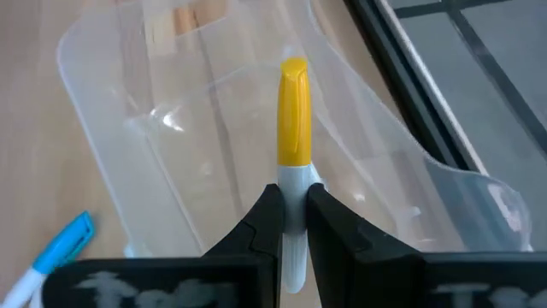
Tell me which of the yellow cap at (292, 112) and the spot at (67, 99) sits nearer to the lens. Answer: Pretty sure it's the yellow cap at (292, 112).
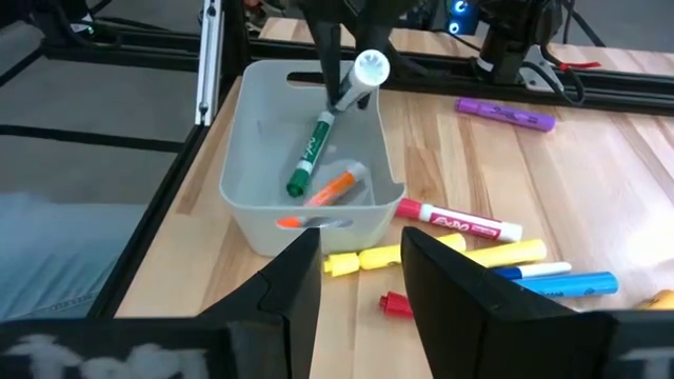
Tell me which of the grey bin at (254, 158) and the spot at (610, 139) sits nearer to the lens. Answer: Pretty sure it's the grey bin at (254, 158).
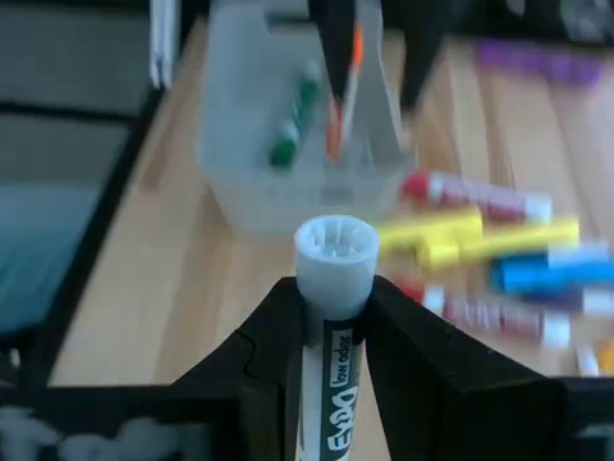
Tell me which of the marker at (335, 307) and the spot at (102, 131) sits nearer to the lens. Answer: Pretty sure it's the marker at (335, 307).
